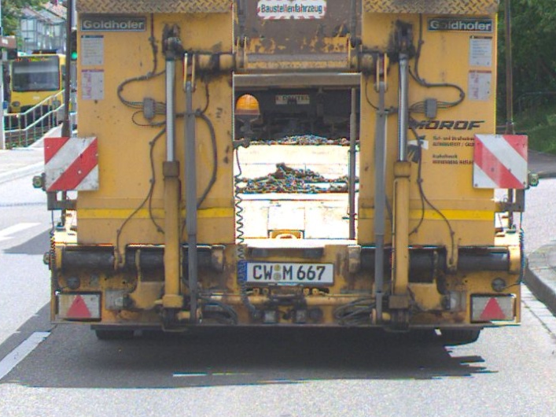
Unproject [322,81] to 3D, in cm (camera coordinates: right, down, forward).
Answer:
(40, -116, 2476)

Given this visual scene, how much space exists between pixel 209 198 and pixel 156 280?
1.85 feet

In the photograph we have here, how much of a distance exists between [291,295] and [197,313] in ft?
1.63

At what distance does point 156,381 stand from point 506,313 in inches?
73.9

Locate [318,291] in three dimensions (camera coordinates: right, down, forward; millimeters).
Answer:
(214, 435, 14274)

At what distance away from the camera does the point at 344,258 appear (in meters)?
14.1

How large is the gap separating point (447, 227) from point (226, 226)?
1137 mm

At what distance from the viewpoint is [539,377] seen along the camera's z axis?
1430cm

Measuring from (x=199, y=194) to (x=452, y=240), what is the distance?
1333mm

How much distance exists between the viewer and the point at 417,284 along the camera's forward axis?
45.7ft

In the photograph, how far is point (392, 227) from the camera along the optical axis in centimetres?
1396

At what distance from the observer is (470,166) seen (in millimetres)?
13971

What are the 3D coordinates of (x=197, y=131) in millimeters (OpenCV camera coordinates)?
(-417, -399, 13922)

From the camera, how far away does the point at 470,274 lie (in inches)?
551

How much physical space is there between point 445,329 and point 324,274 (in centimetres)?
69

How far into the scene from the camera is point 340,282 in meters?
14.3

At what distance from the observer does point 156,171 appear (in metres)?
14.0

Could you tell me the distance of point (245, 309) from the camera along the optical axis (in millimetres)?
14033
